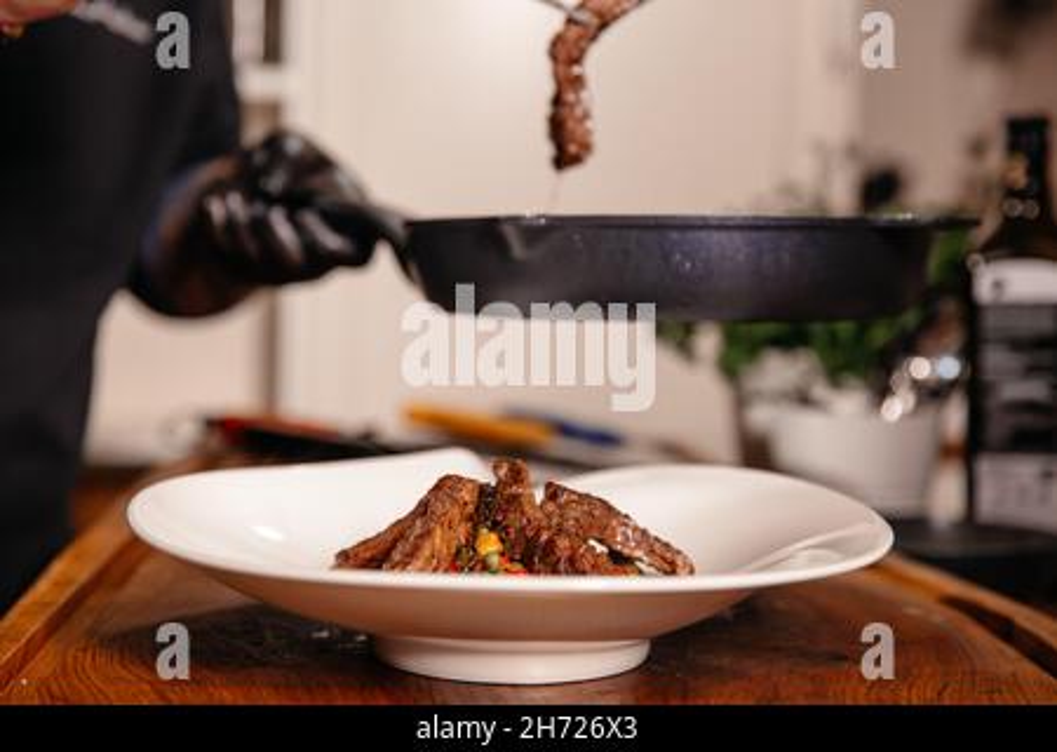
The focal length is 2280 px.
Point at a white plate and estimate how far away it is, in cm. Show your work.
Position in the image: (503, 612)
Endpoints: (137, 534), (870, 562)
Size in the image = √((870 - 137)² + (562 - 534)²) = 734 px
True size ≈ 28.4 cm
Depth = focal length × true size / size in the image = 2280 × 28.4 / 734 = 88.2 cm
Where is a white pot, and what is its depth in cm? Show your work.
Position in the image: (860, 454)
Endpoints: (769, 433), (931, 471)
Size in the image = √((931 - 769)² + (471 - 433)²) = 166 px
True size ≈ 10.4 cm
Depth = focal length × true size / size in the image = 2280 × 10.4 / 166 = 142.8 cm
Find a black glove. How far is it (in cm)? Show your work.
Position in the image: (292, 215)
Endpoints: (200, 203), (402, 229)
Size in the image = √((402 - 200)² + (229 - 203)²) = 204 px
True size ≈ 11.8 cm
Depth = focal length × true size / size in the image = 2280 × 11.8 / 204 = 131.9 cm
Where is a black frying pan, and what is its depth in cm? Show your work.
Position in the image: (675, 264)
Endpoints: (327, 212), (924, 269)
Size in the image = √((924 - 327)² + (269 - 212)²) = 600 px
True size ≈ 24.8 cm
Depth = focal length × true size / size in the image = 2280 × 24.8 / 600 = 94.2 cm
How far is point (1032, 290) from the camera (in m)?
1.340
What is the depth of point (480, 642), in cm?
85.0
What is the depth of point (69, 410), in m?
1.492
